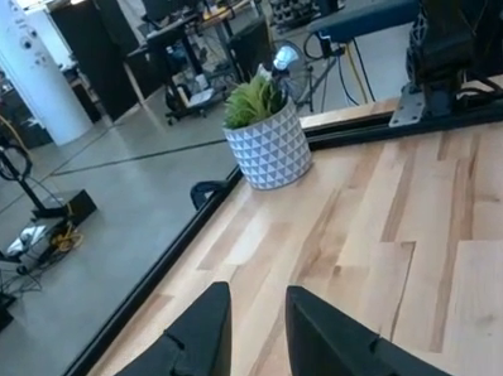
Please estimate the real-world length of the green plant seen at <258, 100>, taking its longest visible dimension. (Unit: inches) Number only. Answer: 4.1
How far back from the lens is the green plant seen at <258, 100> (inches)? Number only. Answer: 27.3
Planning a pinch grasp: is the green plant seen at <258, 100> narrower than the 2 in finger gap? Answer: No.
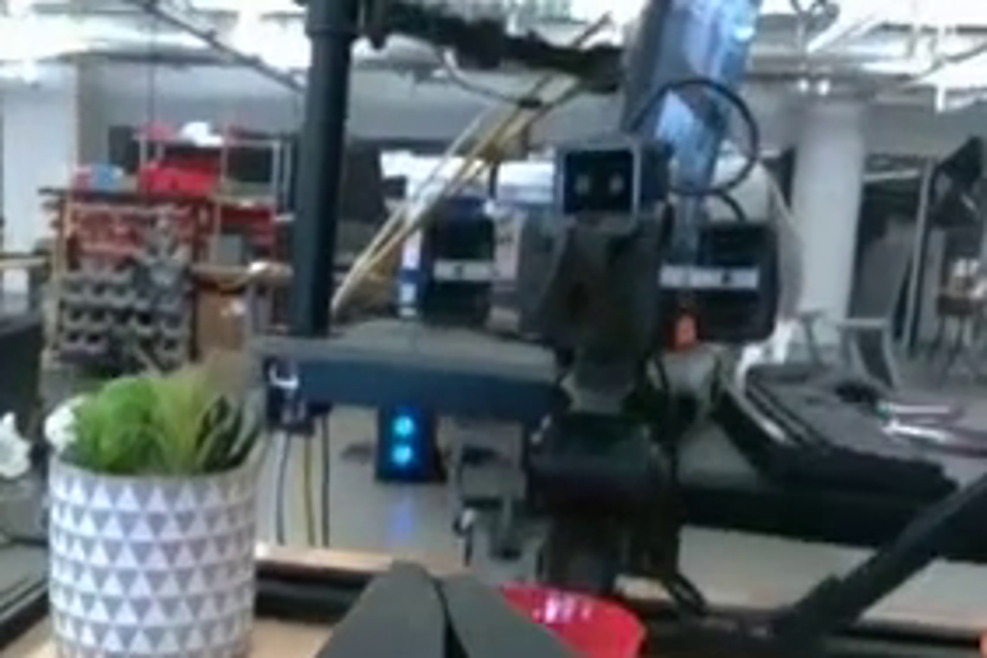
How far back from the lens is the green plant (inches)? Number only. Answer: 25.4
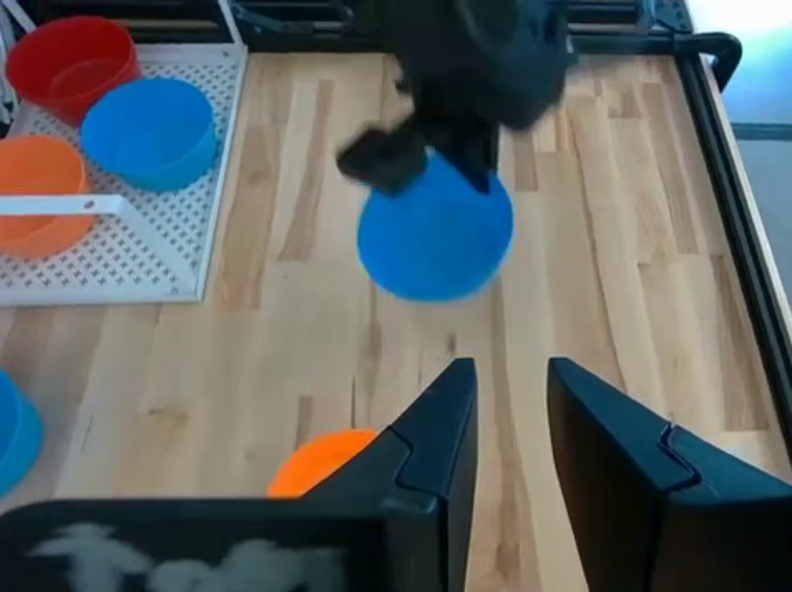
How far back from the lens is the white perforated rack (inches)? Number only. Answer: 19.5
